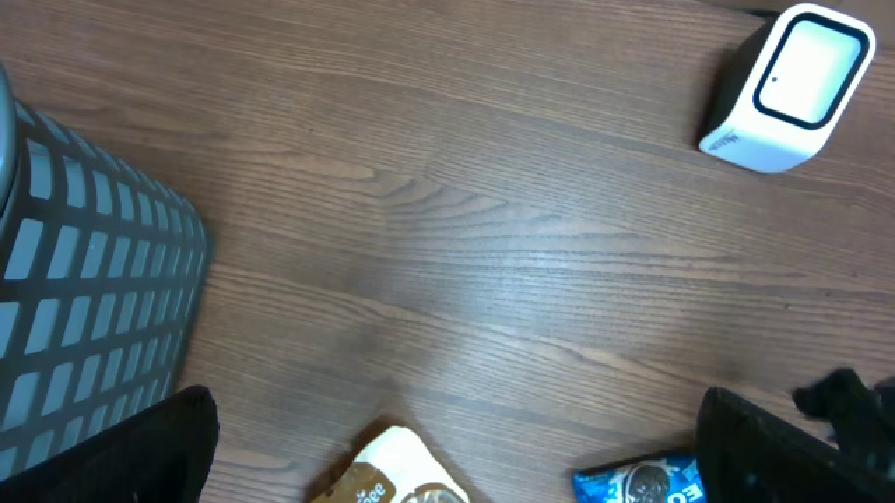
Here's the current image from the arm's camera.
Measured along the approach axis, the fingertips are short of the grey gridded bin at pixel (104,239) by 14.6 centimetres.
For alignment with the grey gridded bin, the direction of travel is left.
